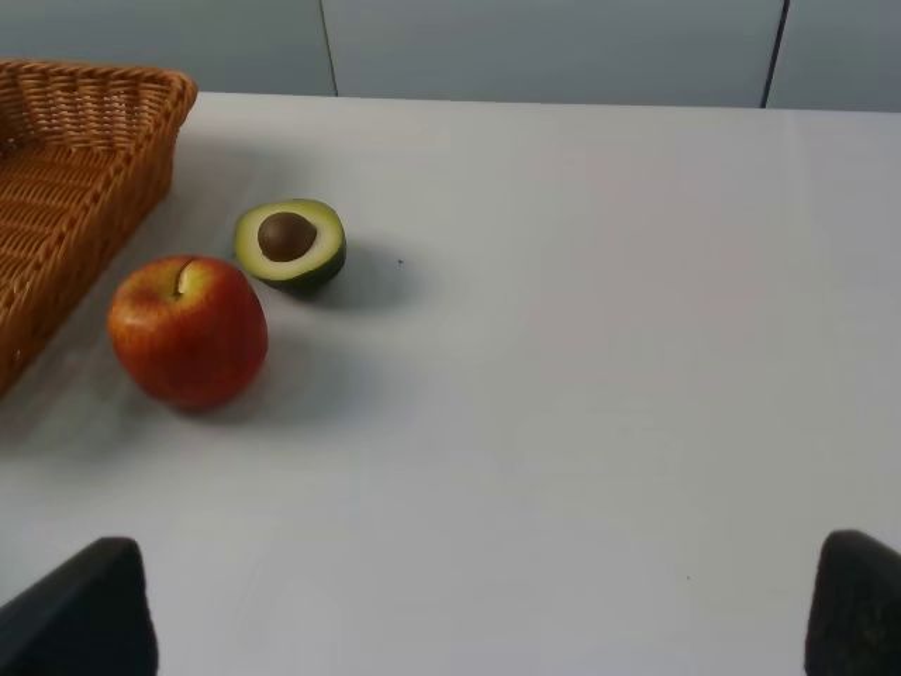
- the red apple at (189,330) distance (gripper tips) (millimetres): 338
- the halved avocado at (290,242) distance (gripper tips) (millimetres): 401
